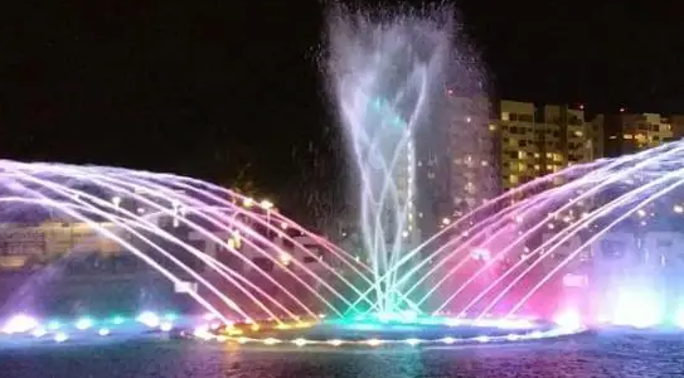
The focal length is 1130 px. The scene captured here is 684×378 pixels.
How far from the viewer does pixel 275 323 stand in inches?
1462

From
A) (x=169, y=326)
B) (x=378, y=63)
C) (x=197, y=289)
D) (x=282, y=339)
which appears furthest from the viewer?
(x=197, y=289)

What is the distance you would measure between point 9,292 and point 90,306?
9218 millimetres

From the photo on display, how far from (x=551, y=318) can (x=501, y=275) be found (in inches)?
990

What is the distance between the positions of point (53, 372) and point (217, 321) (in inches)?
534

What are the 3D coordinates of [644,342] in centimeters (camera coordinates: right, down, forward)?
(794, 402, 2953)

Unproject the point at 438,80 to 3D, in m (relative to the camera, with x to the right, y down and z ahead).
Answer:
(4.02, -4.51, 46.77)

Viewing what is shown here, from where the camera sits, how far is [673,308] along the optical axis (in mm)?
42593

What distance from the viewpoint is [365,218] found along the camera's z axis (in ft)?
149

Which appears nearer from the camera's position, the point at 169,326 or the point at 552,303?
the point at 169,326

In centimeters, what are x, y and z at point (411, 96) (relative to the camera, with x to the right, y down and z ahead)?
(274, -365, 4466)

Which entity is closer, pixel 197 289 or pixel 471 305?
pixel 471 305

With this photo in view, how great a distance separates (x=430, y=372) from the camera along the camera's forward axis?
950 inches

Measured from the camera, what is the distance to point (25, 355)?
29.0m

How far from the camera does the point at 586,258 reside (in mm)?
72543

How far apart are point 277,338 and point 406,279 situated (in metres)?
16.0

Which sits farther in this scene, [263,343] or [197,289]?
[197,289]

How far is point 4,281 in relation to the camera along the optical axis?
59.9 m

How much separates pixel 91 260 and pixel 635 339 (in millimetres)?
46010

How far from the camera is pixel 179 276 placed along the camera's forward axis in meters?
61.3

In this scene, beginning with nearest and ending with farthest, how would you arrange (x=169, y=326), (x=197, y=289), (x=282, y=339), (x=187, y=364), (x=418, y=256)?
(x=187, y=364) → (x=282, y=339) → (x=169, y=326) → (x=197, y=289) → (x=418, y=256)

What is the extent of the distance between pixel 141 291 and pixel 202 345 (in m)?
22.1

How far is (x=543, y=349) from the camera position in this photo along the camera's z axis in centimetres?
2793
